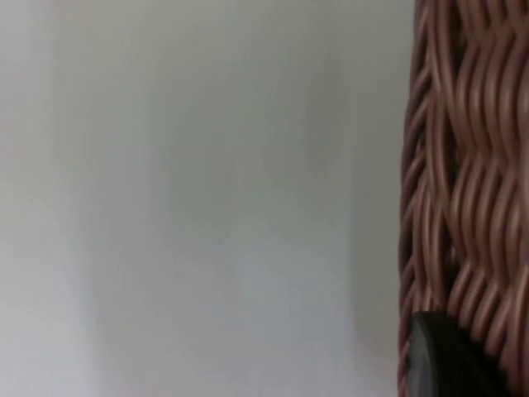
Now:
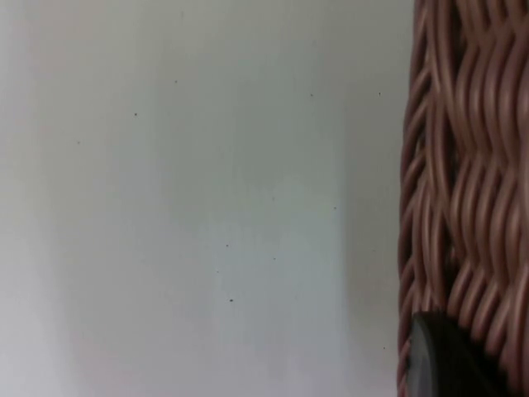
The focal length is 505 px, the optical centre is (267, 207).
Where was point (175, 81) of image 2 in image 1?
[215, 233]
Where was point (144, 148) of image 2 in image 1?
[180, 301]
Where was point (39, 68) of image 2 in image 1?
[82, 231]
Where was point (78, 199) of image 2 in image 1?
[112, 358]
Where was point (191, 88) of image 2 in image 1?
[230, 239]
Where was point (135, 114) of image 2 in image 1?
[174, 268]
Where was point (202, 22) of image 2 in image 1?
[245, 174]
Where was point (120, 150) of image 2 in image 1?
[156, 305]
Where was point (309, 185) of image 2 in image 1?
[342, 325]
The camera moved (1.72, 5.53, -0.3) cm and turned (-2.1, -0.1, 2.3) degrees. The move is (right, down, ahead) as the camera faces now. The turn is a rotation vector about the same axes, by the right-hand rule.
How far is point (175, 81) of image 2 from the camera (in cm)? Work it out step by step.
In image 1: (215, 233)
Lens distortion: small
Without the rotation = (215, 233) rotated by (2.1, 0.1, -2.3) degrees = (217, 217)
Disparity in y = 217 - 81 = 136 px
Pixels from centre = 217 - 207 = 10 px
Depth = (focal length * move down - pixels from centre * move ahead) / disparity = (505 * 5.53 - 10 * (-0.3)) / 136 = (2792.65 - (-3)) / 136 = 2795.65 / 136 = 20.6 cm
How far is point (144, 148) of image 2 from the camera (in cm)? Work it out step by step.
In image 1: (180, 301)
Lens distortion: small
Without the rotation = (180, 301) rotated by (2.1, 0.1, -2.3) degrees = (185, 285)
Disparity in y = 285 - 148 = 137 px
Pixels from centre = 285 - 207 = 78 px
Depth = (focal length * move down - pixels from centre * move ahead) / disparity = (505 * 5.53 - 78 * (-0.3)) / 137 = (2792.65 - (-23.4)) / 137 = 2816.05 / 137 = 20.6 cm
